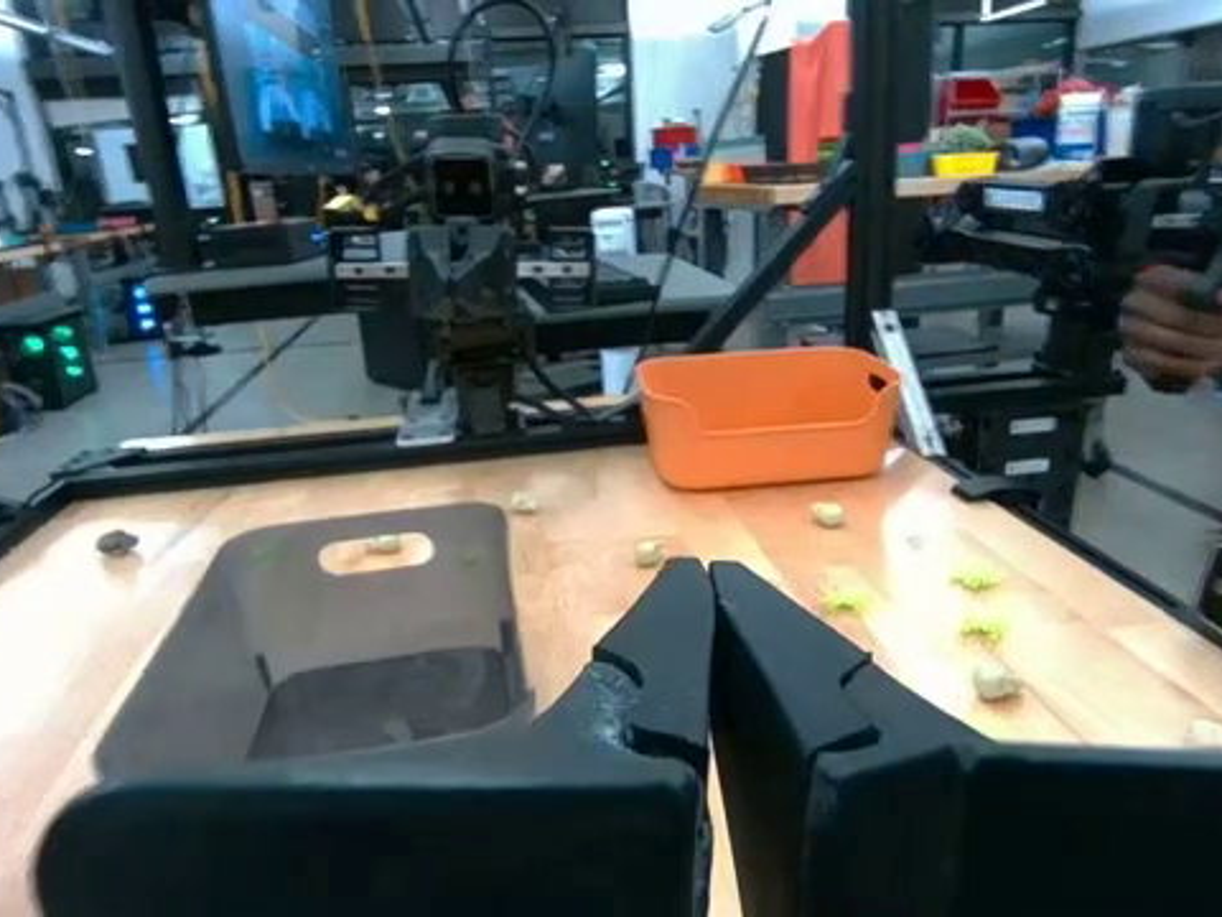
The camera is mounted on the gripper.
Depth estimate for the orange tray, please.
0.634 m
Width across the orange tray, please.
0.193 m
